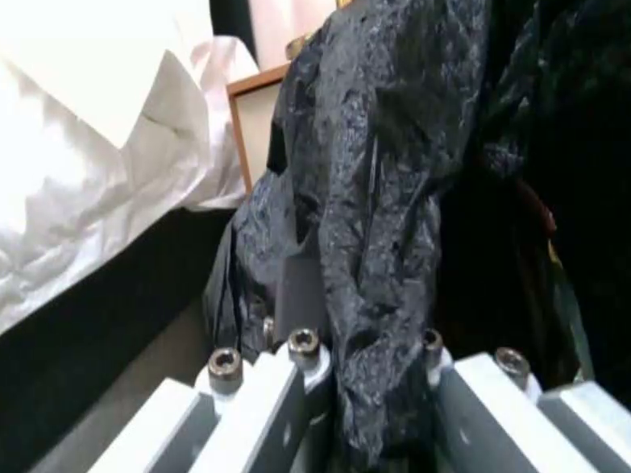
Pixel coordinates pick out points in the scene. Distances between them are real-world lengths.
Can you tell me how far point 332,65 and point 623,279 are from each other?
17.8cm

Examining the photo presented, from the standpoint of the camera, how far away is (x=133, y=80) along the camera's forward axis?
365 mm

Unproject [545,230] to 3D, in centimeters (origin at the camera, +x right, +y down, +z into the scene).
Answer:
(10.9, -0.2, 19.0)

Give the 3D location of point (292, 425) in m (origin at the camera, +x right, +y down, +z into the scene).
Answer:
(-0.005, 0.032, 0.087)

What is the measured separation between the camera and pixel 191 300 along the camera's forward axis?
0.66m

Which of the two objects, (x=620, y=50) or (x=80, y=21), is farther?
(x=80, y=21)

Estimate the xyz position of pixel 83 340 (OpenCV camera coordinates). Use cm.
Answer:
(-27.4, 9.2, 45.0)

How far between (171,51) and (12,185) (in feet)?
0.60

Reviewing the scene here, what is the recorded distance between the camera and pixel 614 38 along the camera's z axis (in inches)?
6.46

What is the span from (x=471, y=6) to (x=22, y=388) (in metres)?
0.46

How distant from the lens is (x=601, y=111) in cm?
17.6

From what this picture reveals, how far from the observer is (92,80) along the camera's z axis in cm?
35.5

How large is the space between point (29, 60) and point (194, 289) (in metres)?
0.39

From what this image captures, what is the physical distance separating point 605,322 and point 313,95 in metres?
0.18

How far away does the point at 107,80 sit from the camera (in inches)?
14.12

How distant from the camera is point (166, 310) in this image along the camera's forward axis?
1.957ft

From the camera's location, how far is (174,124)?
0.50 meters

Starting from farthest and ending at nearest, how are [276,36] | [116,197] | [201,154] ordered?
[276,36] → [201,154] → [116,197]

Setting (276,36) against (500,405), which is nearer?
(500,405)

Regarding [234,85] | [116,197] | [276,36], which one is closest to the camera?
[116,197]

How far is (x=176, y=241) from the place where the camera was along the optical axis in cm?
62.2

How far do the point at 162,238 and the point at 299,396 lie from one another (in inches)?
21.54
